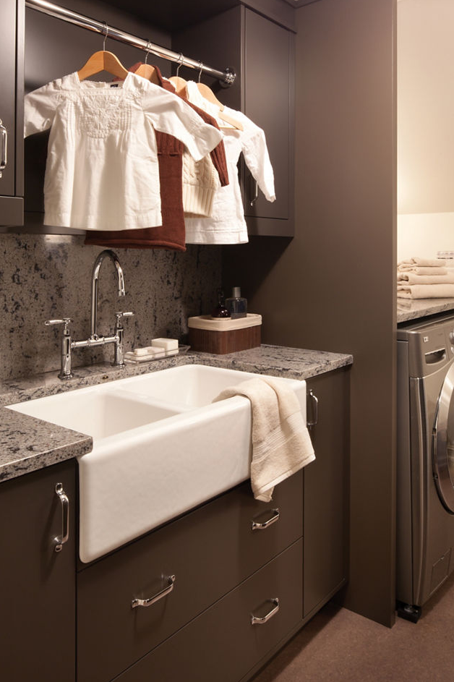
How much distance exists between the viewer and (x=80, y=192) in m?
1.48

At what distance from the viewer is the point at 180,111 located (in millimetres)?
1527

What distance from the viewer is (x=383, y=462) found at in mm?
2051

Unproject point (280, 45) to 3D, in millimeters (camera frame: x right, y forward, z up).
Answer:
(200, 2096, 1092)

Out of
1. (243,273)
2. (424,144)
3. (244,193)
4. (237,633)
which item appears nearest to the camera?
(237,633)

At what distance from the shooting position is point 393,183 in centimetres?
196

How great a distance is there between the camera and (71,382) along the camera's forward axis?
1.70 m

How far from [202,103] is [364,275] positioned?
32.0 inches

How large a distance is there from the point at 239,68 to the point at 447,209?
1.99 meters

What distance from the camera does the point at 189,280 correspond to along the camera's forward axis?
2326 millimetres

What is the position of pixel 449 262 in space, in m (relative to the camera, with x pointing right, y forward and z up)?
(1.34, 3.39, 0.47)

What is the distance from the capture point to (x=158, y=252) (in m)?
2.20

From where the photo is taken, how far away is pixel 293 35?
2151mm

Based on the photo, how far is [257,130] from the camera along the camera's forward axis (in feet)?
6.27

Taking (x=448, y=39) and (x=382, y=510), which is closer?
(x=382, y=510)

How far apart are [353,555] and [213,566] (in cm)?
90

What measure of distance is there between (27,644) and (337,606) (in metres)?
1.50

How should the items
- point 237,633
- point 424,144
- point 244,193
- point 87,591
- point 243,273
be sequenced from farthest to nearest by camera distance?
1. point 424,144
2. point 243,273
3. point 244,193
4. point 237,633
5. point 87,591

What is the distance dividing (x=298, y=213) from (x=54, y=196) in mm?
1058

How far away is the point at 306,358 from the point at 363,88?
3.20 ft

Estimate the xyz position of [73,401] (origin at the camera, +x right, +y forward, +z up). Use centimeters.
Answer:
(-45, 165, -18)
